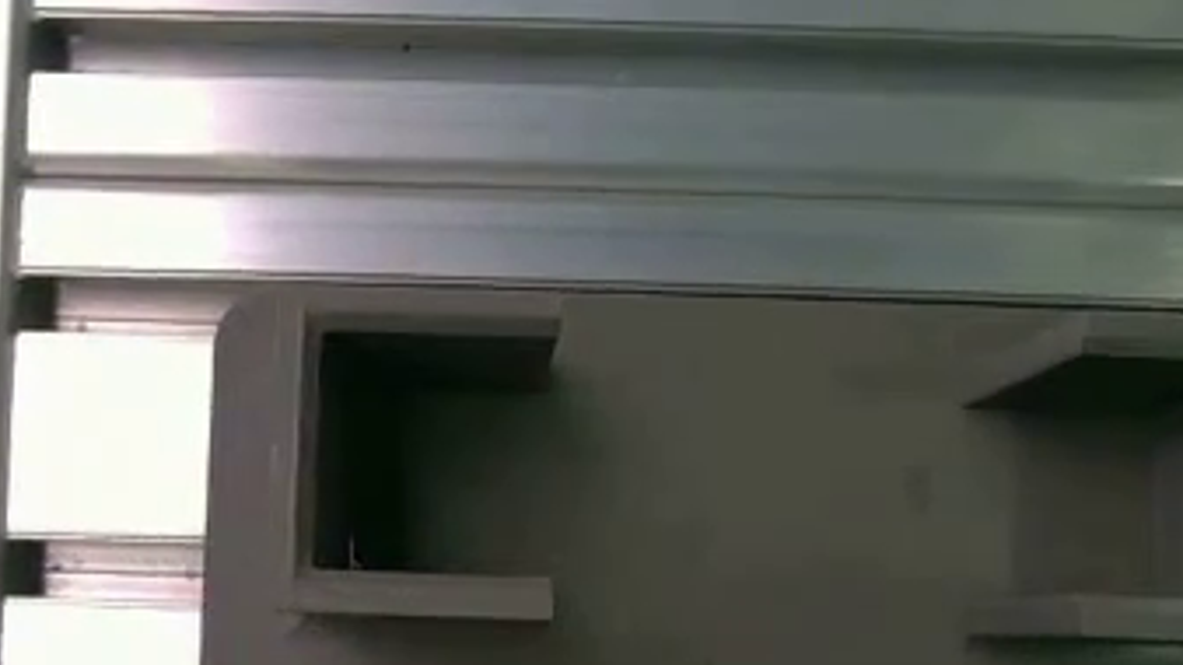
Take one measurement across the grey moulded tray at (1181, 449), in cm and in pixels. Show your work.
True span ≈ 3.8 cm
Edge pixels: (1167, 316), (1167, 638)
Span in pixels = 638 − 316 = 322 px
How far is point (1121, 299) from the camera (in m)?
0.206
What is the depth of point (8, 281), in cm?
21.1
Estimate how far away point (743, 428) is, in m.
0.200
